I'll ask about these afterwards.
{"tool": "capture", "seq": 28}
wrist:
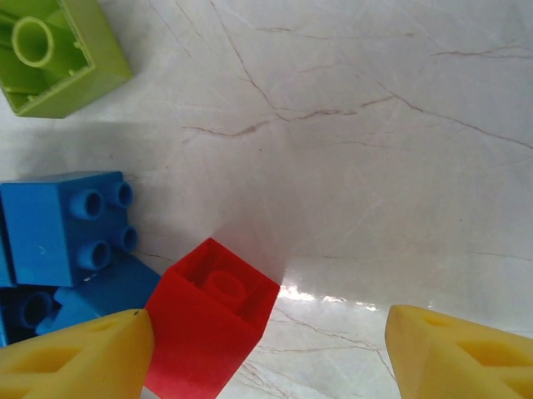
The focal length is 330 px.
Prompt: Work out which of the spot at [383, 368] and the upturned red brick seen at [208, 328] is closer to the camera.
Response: The upturned red brick seen at [208, 328]

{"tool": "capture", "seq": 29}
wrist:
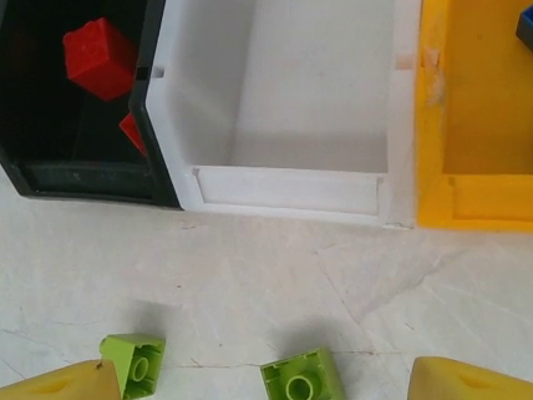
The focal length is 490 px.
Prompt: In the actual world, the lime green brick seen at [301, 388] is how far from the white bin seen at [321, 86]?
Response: Approx. 16.4 cm

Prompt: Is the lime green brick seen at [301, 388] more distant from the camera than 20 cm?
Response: Yes

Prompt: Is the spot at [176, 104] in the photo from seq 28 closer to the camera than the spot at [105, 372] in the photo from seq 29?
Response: No

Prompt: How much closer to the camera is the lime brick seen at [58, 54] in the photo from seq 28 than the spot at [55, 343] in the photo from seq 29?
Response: 21.7 cm

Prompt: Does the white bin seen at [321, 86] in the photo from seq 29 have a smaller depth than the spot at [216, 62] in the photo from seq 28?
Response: No

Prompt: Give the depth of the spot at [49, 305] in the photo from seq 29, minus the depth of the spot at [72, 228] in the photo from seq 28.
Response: 22.4 cm

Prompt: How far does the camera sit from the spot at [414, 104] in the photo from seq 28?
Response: Approx. 9.8 cm

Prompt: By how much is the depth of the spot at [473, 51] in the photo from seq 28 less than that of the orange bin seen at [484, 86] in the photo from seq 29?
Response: 15.7 cm

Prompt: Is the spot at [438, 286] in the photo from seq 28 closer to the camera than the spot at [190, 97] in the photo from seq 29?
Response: Yes

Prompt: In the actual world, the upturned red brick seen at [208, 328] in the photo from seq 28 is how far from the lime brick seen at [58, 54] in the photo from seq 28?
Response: Approx. 9.1 cm

